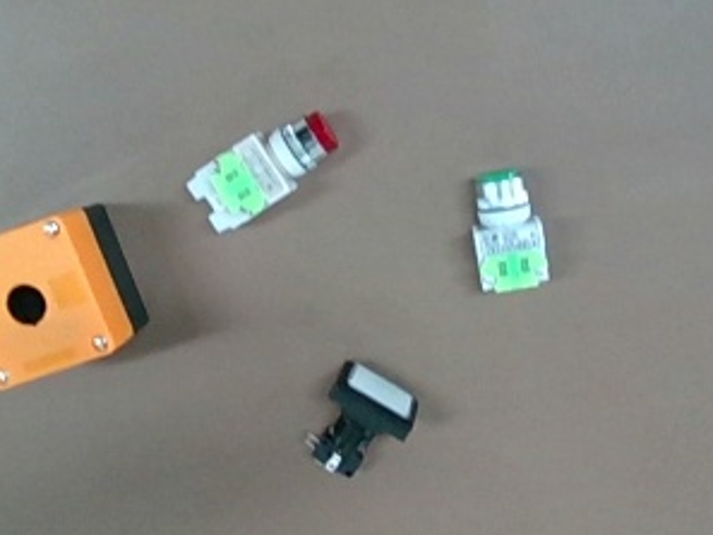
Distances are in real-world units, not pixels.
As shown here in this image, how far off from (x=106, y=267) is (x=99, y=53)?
120mm

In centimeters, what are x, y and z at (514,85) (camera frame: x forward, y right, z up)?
(51.2, 8.8, 10.0)

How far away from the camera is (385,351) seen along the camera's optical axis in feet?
1.796

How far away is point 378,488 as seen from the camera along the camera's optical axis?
56.4cm

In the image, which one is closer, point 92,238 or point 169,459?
point 92,238

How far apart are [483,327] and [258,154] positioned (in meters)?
0.162

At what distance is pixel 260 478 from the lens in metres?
0.570

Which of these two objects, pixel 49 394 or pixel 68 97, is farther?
pixel 49 394

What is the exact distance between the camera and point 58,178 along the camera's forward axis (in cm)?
54.5

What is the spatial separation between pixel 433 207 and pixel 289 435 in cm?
16.3

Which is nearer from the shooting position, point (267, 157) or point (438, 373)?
point (267, 157)

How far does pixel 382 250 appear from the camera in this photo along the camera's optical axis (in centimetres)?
53.6

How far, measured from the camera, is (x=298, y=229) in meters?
0.538

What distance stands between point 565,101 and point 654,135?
0.053m

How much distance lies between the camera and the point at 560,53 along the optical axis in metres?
0.507

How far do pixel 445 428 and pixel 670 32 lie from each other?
259 mm

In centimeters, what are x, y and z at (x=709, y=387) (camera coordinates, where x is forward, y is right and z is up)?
(53.5, 20.8, -7.1)

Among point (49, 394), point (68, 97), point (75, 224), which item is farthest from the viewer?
point (49, 394)

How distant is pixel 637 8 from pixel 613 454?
25.7 centimetres

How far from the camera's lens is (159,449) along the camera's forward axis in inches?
22.49

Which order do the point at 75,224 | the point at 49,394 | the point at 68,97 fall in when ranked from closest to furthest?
1. the point at 75,224
2. the point at 68,97
3. the point at 49,394

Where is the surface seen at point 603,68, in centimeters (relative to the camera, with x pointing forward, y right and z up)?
(50.7, 13.6, 10.9)

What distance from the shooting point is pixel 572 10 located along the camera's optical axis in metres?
0.503
